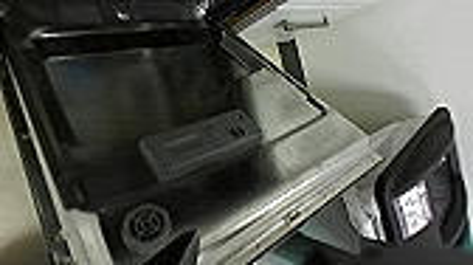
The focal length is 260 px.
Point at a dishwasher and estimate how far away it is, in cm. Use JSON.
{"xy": [212, 162], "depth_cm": 42.1}
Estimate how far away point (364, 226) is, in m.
0.577
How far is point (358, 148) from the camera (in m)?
0.543
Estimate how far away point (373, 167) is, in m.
0.566
